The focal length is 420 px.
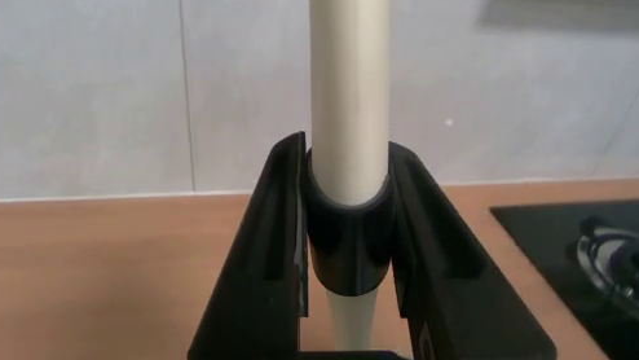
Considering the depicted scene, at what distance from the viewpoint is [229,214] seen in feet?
2.201

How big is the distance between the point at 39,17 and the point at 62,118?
146 millimetres

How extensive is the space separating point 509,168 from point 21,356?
32.71 inches

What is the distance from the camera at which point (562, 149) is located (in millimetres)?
842

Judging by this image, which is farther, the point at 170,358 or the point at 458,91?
the point at 458,91

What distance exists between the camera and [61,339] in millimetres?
450

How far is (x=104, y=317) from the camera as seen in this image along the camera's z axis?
0.481 metres

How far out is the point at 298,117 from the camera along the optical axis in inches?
26.48

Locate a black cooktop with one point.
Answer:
[638, 272]

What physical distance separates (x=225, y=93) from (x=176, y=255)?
24.7 centimetres

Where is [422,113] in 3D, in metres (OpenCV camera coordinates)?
(0.179, -0.116, 0.725)

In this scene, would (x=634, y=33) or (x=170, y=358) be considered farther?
(x=634, y=33)

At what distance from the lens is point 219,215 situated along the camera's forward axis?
0.662 m

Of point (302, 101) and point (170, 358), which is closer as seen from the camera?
point (170, 358)

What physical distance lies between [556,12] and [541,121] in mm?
214

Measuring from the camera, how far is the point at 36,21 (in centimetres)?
51.3

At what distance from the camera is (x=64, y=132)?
0.610 metres

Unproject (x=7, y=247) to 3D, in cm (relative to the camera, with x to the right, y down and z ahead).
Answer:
(-40.9, 8.9, 53.3)
